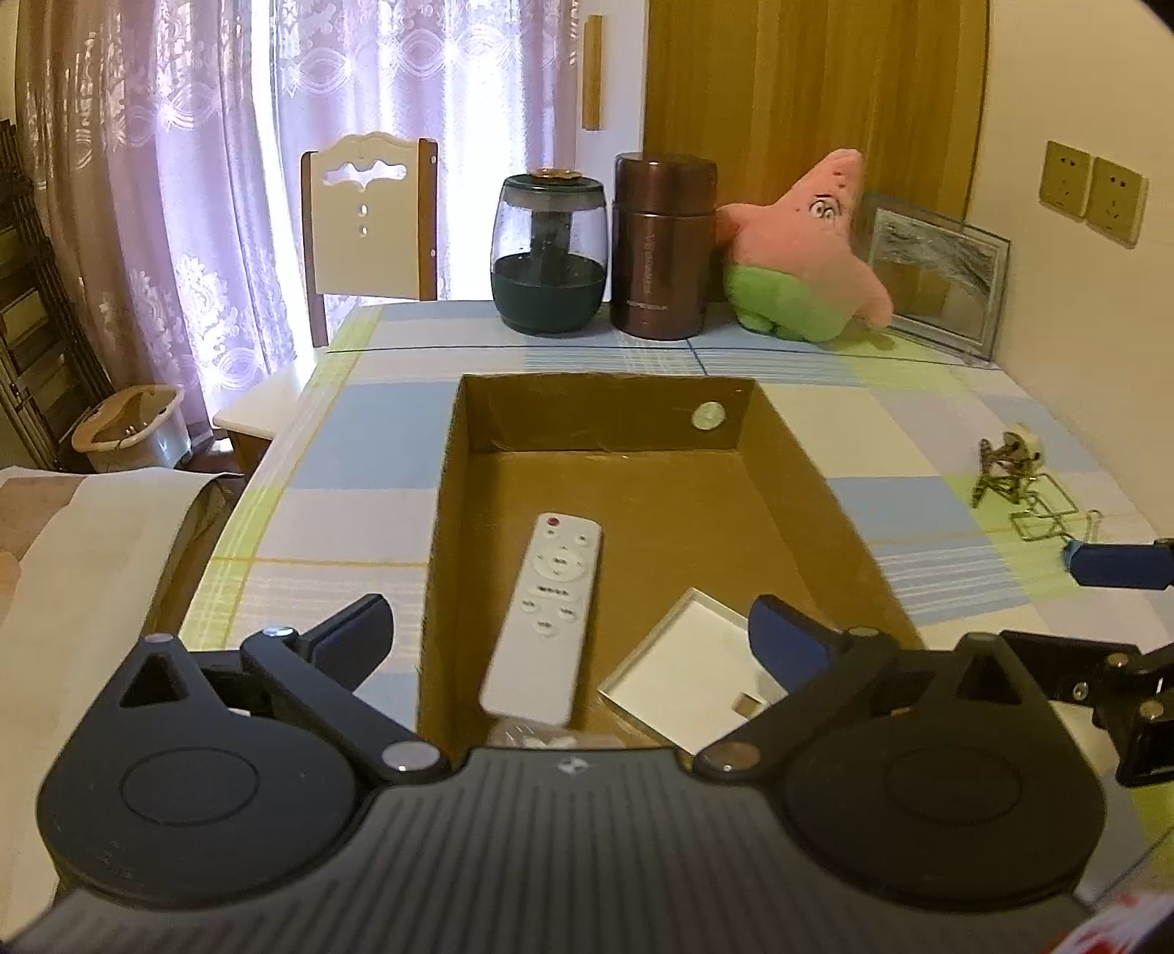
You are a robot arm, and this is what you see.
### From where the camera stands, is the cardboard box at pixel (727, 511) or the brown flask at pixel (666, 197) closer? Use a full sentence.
Of the brown flask at pixel (666, 197) and the cardboard box at pixel (727, 511), the one nearer the lens is the cardboard box.

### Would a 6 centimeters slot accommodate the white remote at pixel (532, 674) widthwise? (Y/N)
Y

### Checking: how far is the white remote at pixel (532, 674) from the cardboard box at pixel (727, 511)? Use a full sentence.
The vector from the white remote at pixel (532, 674) to the cardboard box at pixel (727, 511) has a length of 18.3 centimeters.

